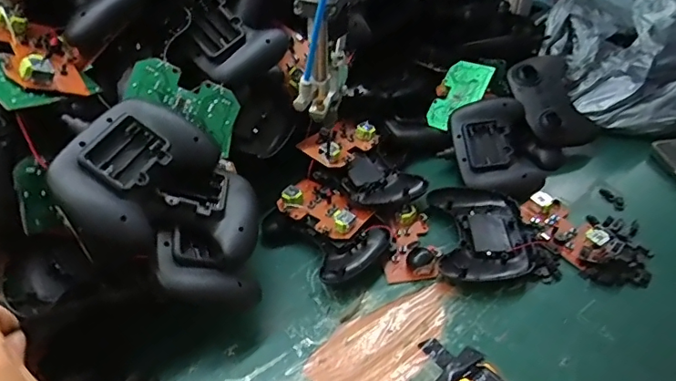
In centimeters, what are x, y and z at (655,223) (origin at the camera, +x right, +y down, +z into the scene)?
(32.5, 3.4, 52.1)

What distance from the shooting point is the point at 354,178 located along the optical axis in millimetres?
538

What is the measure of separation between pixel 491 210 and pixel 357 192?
0.465ft

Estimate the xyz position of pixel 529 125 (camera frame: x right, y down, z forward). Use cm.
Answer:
(21.8, -7.4, 58.0)

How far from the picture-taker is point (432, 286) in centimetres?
47.8

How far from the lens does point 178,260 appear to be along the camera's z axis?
39.6 cm

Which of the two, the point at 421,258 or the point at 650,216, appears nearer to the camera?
the point at 421,258

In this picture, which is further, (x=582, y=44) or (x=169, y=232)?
(x=582, y=44)

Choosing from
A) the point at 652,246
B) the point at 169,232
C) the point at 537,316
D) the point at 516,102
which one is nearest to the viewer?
the point at 169,232

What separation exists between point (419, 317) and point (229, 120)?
240mm

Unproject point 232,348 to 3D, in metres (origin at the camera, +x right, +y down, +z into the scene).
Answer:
(-0.089, 0.133, 0.429)

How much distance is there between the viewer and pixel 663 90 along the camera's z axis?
613mm

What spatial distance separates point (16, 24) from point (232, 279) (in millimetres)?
264

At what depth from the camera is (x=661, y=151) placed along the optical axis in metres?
0.581

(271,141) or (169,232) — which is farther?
(271,141)

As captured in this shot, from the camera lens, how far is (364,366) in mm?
416

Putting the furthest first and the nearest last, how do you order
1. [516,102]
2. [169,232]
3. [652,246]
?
[516,102], [652,246], [169,232]

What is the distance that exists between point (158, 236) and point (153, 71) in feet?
0.456

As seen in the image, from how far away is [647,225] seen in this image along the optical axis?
520 mm

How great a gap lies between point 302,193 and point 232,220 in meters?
0.116

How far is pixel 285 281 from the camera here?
0.484 m

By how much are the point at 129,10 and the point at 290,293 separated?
0.942 feet

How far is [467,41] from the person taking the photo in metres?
0.644
